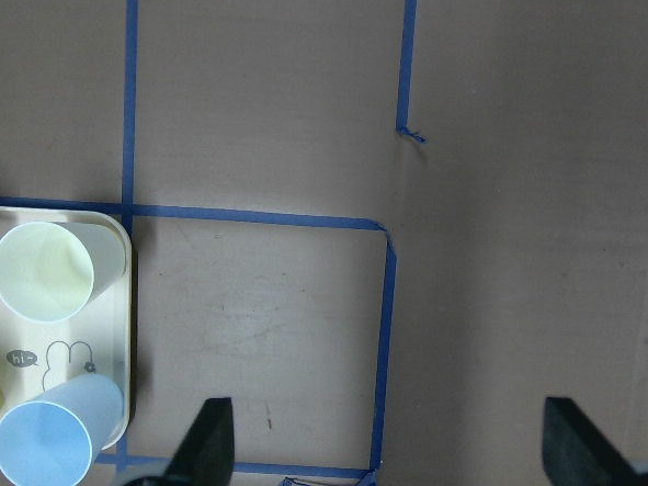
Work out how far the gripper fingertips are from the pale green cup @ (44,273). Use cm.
Around 40.2 cm.
